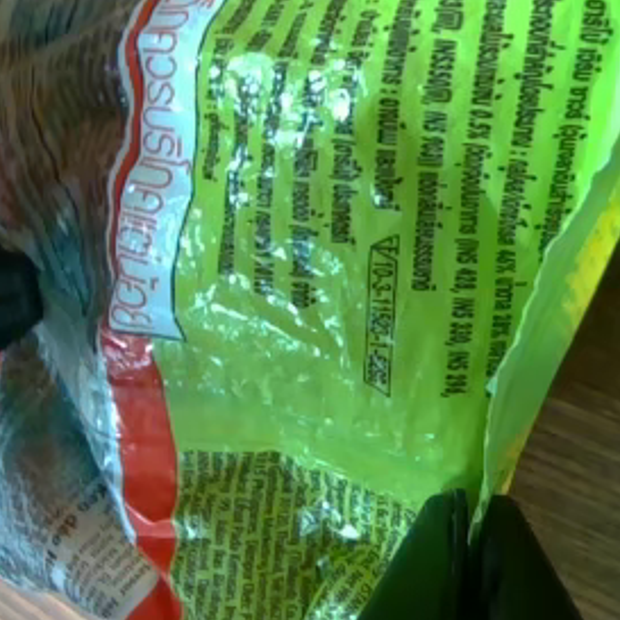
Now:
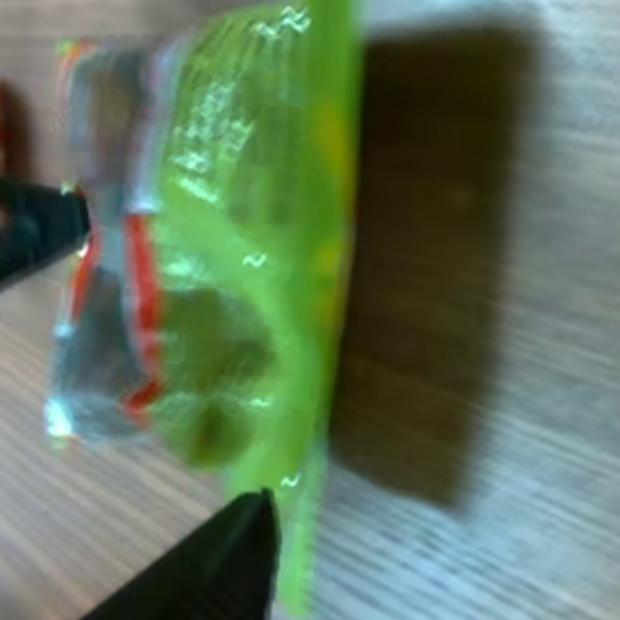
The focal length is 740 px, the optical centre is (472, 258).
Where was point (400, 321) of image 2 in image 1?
hidden
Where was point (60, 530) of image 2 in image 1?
out of view
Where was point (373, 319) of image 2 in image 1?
hidden
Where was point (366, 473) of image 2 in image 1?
out of view
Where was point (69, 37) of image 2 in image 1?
out of view
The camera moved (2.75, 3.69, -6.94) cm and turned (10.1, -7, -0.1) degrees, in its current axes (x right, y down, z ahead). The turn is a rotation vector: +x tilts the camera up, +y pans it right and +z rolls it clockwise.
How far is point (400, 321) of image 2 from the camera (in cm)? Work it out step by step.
In image 1: hidden, so can't triangulate
Estimated depth ~ 18.3 cm
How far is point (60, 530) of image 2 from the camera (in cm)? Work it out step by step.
In image 1: out of view, so can't triangulate
Estimated depth ~ 30.4 cm
